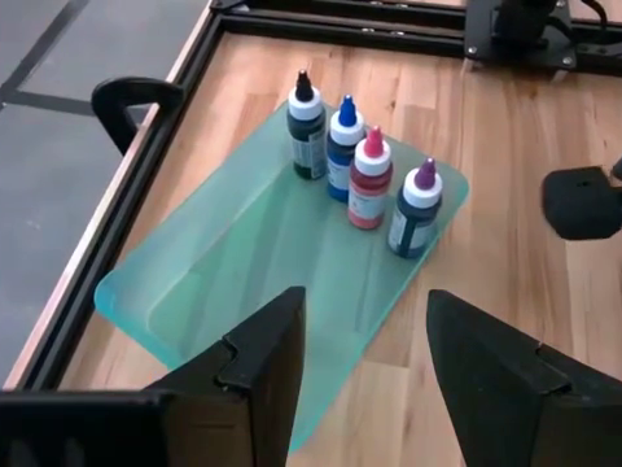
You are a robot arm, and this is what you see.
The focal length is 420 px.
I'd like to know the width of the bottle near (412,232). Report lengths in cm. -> ~3.2 cm.
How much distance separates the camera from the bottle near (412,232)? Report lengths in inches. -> ~13.5 in.
